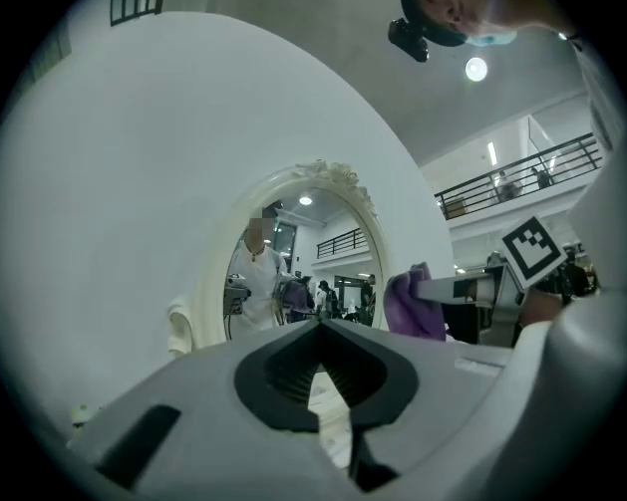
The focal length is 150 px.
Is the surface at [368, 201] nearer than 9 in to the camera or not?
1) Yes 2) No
2)
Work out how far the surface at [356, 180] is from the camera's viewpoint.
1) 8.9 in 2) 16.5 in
2)
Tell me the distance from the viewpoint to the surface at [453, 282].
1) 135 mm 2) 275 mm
1)
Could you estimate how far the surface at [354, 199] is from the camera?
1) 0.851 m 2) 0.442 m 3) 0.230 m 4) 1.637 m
2)
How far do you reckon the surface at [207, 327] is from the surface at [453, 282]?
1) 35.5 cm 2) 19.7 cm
1)
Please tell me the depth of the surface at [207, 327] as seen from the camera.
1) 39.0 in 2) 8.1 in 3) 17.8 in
2)
